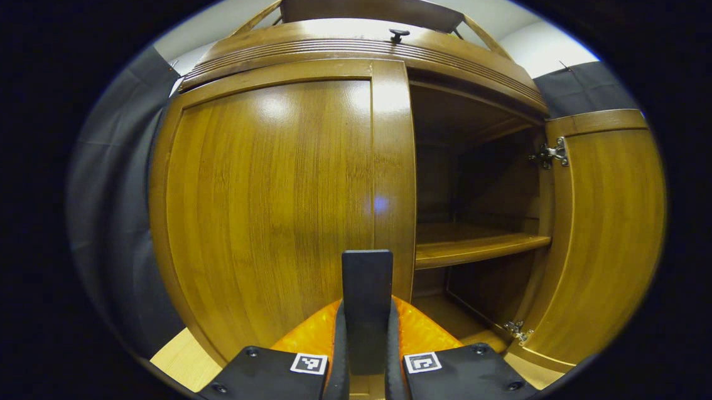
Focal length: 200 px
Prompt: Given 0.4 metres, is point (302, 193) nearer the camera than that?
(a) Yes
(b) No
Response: a

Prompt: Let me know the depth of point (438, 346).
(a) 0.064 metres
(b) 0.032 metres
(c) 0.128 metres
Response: a

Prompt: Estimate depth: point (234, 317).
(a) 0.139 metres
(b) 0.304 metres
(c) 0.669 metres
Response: a

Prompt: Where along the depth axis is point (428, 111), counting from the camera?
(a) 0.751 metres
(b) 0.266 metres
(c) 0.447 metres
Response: b

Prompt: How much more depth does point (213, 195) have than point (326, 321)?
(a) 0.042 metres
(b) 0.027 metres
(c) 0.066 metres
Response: a

